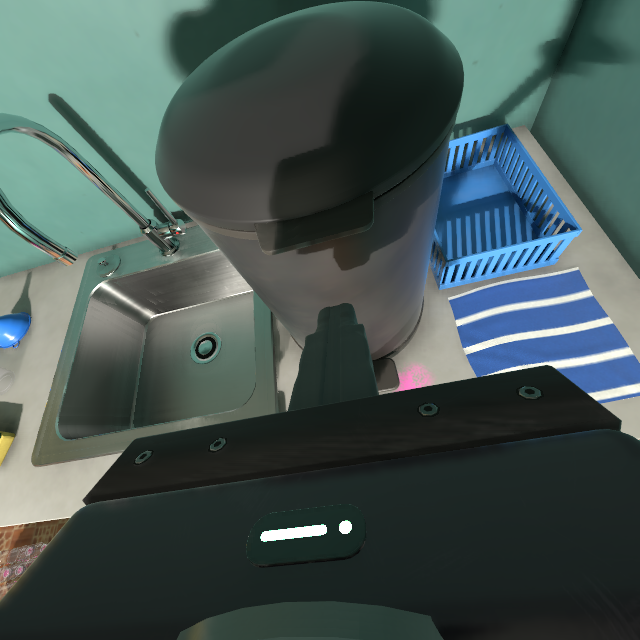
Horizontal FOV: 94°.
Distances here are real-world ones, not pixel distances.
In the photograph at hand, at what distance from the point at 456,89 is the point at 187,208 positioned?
19.7cm

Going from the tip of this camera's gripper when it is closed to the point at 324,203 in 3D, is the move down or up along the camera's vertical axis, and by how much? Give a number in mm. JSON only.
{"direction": "up", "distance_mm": 72}

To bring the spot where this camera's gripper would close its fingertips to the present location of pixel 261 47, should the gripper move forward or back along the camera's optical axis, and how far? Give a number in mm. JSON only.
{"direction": "forward", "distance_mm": 33}

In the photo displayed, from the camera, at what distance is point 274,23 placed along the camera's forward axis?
0.774 ft

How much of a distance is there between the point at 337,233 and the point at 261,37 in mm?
183

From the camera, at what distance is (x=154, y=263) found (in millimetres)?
719

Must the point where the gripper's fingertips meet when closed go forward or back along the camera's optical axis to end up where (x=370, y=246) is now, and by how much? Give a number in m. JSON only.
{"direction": "forward", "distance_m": 0.043}

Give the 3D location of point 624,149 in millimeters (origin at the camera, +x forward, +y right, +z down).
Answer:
(456, 470, -263)

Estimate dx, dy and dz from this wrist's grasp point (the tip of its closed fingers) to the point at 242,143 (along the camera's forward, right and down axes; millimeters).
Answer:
(3, -62, -114)

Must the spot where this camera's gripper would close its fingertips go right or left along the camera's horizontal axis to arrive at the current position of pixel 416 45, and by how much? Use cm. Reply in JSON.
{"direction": "right", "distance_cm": 5.1}

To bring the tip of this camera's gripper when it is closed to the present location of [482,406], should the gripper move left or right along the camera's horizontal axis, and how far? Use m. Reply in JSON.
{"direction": "right", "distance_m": 0.022}

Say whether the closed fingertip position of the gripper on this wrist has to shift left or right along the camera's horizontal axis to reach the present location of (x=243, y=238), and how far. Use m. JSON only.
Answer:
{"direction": "left", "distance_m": 0.067}

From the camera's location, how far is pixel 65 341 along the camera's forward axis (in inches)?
26.59

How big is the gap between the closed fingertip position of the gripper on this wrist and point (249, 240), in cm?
9.2

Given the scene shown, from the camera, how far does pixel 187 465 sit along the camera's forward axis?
68 mm

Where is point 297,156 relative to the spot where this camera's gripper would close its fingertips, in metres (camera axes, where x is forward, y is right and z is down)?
(-0.008, -0.026, -0.100)

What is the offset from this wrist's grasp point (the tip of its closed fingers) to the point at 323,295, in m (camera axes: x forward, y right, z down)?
(0.091, -0.009, -0.025)

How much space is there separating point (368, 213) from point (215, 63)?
0.618 ft

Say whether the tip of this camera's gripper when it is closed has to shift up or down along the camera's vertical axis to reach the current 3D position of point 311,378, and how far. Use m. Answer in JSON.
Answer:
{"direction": "down", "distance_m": 0.020}

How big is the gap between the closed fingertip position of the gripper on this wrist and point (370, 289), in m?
0.11
